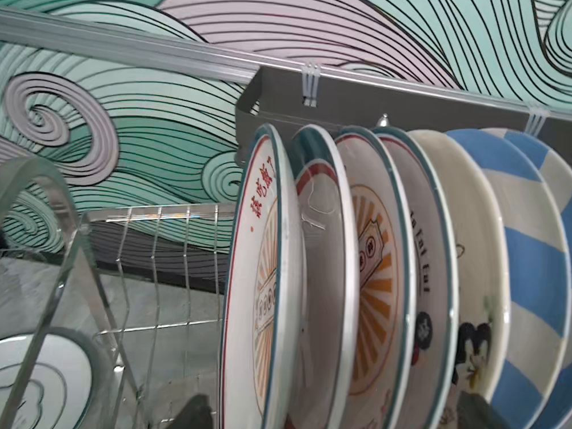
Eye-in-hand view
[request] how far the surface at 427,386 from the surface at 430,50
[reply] Between the surface at 427,386 and the surface at 430,50, the distance is 40.2 cm.
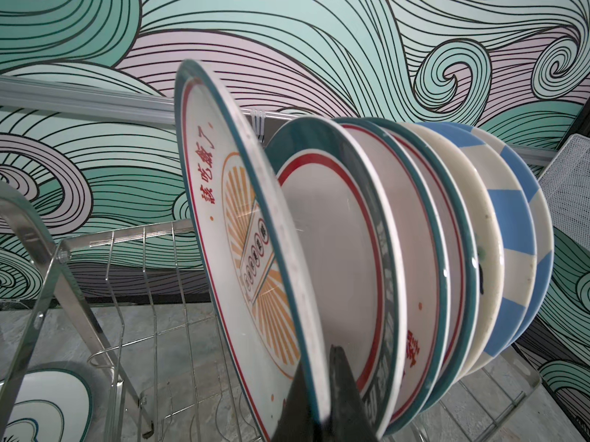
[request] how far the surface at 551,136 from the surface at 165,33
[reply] Between the surface at 551,136 and the surface at 165,33, the distance is 74.6 cm.
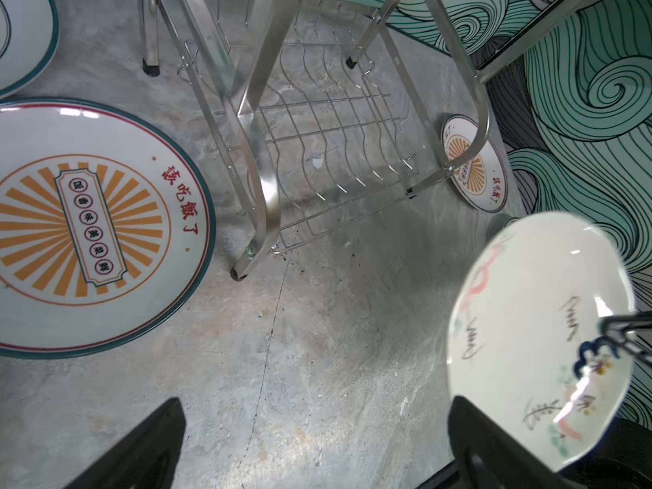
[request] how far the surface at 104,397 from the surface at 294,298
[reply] Between the surface at 104,397 and the surface at 294,298, the distance is 17.9 cm.
